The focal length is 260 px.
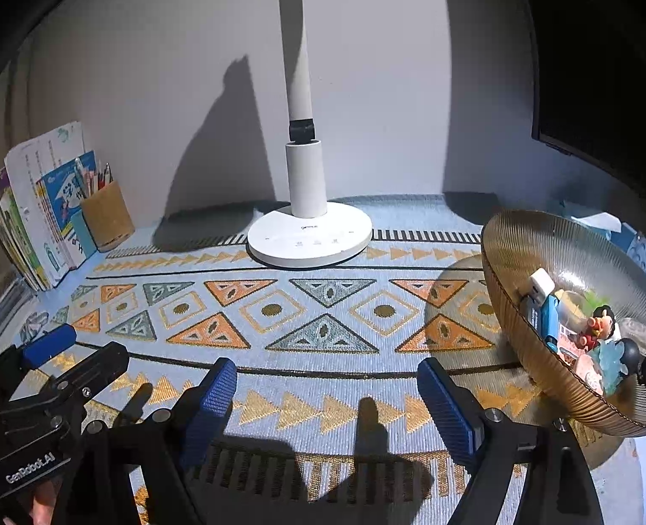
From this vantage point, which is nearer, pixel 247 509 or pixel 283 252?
pixel 247 509

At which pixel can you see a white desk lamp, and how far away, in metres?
(309, 240), 0.294 metres

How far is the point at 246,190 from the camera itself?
0.413 metres

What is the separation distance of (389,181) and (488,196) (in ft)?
0.577

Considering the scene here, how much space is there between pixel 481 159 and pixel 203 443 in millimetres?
460

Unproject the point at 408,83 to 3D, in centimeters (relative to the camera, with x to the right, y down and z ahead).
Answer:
(11.9, -25.9, 29.5)

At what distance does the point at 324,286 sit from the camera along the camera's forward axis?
250 mm

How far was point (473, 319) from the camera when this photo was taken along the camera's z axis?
0.648 ft

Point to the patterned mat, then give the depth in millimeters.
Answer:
(322, 329), 205 millimeters

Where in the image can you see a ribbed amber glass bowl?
(513,244)

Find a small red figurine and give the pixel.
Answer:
(598,325)

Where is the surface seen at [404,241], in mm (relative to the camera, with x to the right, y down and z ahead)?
(99, -27, 312)

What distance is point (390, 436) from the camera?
126 millimetres

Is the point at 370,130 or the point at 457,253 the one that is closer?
the point at 457,253

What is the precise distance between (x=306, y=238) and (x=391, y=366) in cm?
17.6

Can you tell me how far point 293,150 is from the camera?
296 millimetres

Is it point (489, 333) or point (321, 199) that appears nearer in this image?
point (489, 333)

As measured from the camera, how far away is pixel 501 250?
22.4 centimetres

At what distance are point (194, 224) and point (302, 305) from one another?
11.52 inches

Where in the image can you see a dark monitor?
(598, 96)

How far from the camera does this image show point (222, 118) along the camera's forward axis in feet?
1.130

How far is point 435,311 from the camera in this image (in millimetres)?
211
